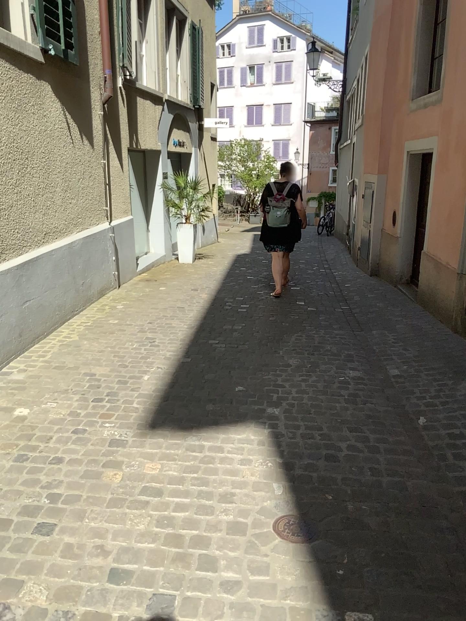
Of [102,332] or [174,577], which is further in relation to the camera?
[102,332]

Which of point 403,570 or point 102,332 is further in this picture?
point 102,332

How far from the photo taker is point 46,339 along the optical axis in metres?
4.25

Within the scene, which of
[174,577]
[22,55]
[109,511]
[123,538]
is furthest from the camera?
[22,55]

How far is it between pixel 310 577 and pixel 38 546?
100cm

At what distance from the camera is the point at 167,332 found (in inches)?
181

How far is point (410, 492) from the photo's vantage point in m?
2.32

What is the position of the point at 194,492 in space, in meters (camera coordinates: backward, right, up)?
(-2.27, -0.17, -0.81)

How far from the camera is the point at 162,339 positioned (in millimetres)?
4402

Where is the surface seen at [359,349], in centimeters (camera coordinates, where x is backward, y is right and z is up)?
(-427, 103, -34)

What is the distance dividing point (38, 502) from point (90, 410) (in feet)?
2.92

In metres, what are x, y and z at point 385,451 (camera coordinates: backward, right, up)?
(-2.67, 0.78, -0.74)

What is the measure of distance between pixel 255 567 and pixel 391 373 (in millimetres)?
2194

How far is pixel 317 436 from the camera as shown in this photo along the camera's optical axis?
2803mm

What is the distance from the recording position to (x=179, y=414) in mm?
3023

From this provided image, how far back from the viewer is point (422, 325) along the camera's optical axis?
479 centimetres

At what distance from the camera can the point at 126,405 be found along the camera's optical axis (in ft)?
10.2

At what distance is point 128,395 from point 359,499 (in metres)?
1.60

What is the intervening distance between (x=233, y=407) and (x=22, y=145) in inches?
105

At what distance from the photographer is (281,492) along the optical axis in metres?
2.30

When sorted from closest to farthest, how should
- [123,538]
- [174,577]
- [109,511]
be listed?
1. [174,577]
2. [123,538]
3. [109,511]

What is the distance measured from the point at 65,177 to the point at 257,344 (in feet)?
8.17

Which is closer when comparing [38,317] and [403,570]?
[403,570]
